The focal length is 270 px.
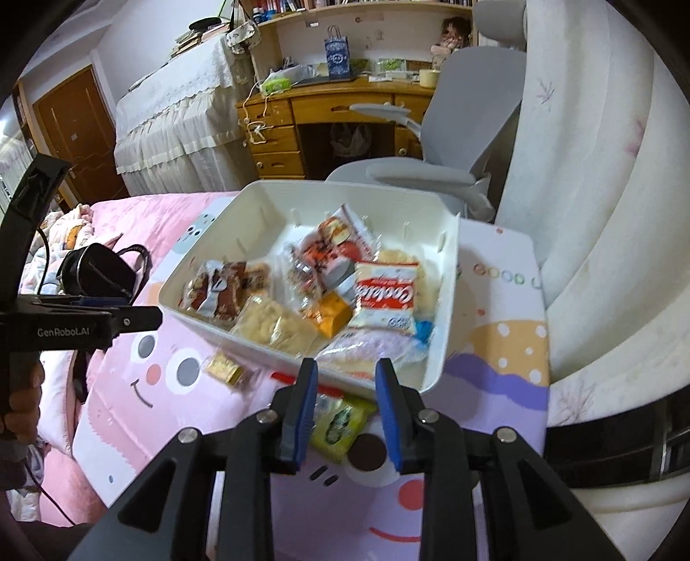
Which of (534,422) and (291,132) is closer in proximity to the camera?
(534,422)

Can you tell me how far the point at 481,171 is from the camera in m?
0.54

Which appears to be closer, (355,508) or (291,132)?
(355,508)

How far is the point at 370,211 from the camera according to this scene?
357 millimetres

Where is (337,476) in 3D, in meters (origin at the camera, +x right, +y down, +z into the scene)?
(-0.009, 0.174, 0.215)

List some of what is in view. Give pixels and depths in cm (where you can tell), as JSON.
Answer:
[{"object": "small yellow packet", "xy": [224, 367], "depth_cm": 27.5}, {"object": "white bin", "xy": [444, 302]}, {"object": "black bag", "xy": [95, 272]}, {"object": "white curtain", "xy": [604, 194]}, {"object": "grey office chair", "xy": [453, 130], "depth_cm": 60.2}, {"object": "green packet", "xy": [341, 425], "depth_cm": 23.1}]

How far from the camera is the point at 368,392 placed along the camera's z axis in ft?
0.68

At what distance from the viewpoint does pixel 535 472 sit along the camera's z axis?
4.9 centimetres

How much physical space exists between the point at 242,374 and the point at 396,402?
0.809 ft

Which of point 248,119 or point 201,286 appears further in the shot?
point 248,119

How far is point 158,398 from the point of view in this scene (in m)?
0.28

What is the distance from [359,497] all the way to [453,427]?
197 mm

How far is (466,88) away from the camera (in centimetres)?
50.9

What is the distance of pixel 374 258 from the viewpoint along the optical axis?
311 millimetres

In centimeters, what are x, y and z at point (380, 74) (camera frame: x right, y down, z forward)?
(18.1, -119.6, 103.9)

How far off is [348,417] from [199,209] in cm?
82.1

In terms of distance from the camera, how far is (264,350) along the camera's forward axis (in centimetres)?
20.9

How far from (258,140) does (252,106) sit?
205 millimetres
